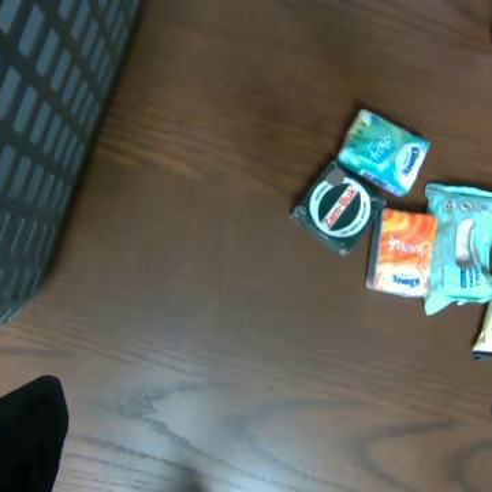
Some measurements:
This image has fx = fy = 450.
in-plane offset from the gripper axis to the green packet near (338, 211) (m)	right: 0.056 / down: 0.077
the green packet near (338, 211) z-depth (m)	0.404
